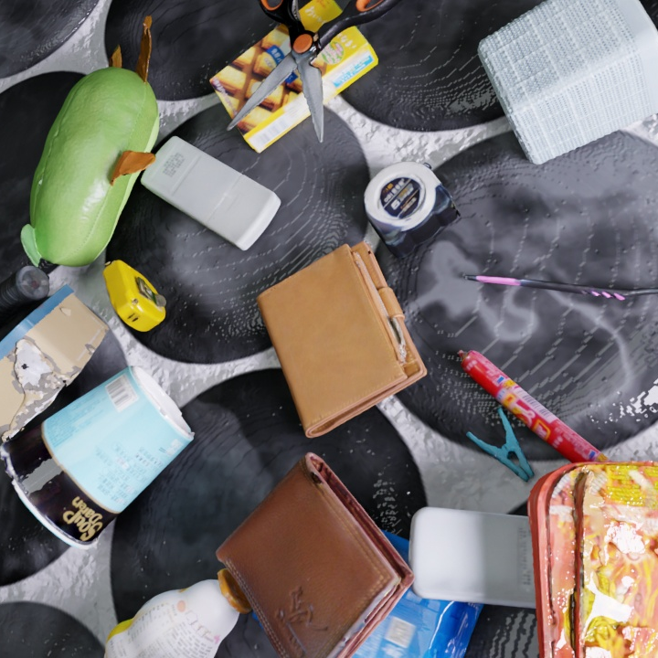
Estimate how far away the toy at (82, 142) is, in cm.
79.6
